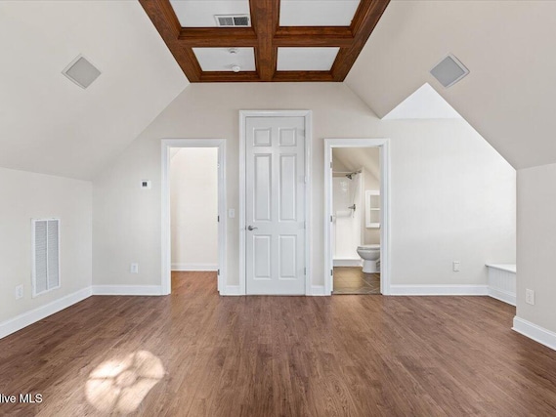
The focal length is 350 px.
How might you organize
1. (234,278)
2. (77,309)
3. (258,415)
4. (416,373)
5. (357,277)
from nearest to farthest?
1. (258,415)
2. (416,373)
3. (77,309)
4. (234,278)
5. (357,277)

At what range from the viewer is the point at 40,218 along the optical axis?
145 inches

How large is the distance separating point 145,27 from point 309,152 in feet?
8.04

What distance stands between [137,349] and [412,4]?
11.6 feet

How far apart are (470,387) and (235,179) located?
11.2 ft

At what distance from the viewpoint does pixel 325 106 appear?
484 cm

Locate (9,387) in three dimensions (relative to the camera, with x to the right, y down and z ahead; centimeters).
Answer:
(-174, 116, 224)

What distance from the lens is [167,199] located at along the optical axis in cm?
477

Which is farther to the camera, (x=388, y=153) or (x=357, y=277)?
(x=357, y=277)

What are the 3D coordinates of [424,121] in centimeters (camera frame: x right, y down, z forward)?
(197, -117, 484)

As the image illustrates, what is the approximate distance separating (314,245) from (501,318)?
221cm

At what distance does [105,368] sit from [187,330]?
0.92m

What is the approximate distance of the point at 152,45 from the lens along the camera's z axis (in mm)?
3519

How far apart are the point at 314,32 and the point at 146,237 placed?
326 centimetres

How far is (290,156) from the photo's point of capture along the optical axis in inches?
190

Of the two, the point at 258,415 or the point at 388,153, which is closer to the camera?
the point at 258,415

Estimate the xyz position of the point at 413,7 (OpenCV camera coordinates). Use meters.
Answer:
(1.07, -1.59, 2.84)

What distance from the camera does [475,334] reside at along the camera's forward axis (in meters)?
3.32

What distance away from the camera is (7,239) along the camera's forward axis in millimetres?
3198

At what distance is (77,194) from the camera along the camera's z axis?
4406 millimetres

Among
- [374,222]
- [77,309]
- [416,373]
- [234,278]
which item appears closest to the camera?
[416,373]

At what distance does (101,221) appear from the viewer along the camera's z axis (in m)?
4.73
